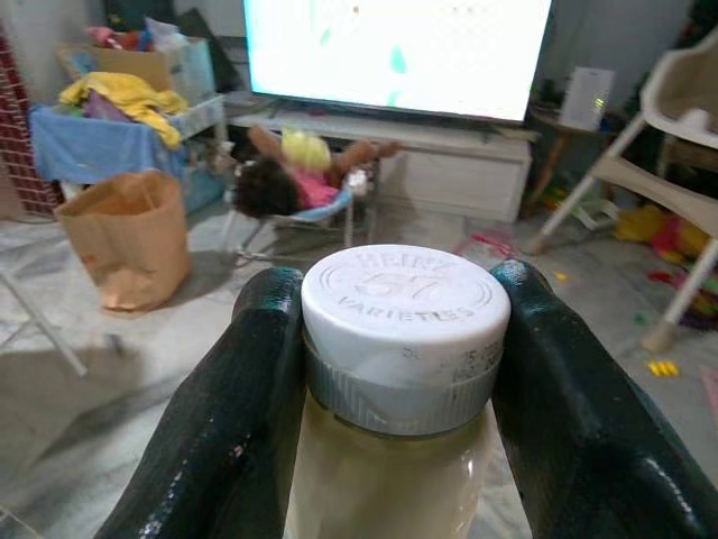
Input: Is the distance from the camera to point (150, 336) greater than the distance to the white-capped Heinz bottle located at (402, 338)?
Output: yes
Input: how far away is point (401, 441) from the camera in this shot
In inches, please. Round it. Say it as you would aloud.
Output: three inches
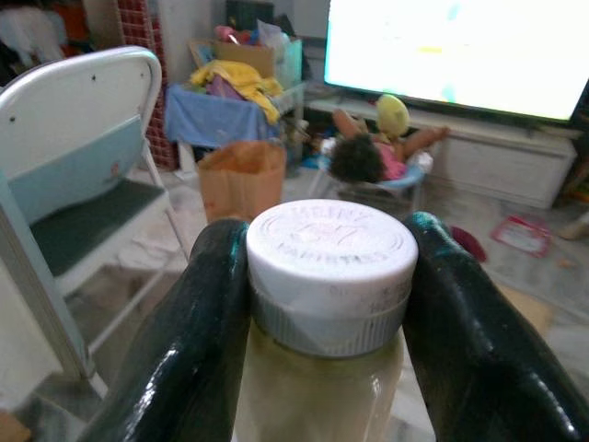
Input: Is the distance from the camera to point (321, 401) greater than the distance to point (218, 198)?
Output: no
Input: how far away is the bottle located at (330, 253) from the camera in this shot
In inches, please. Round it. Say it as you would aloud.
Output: three inches
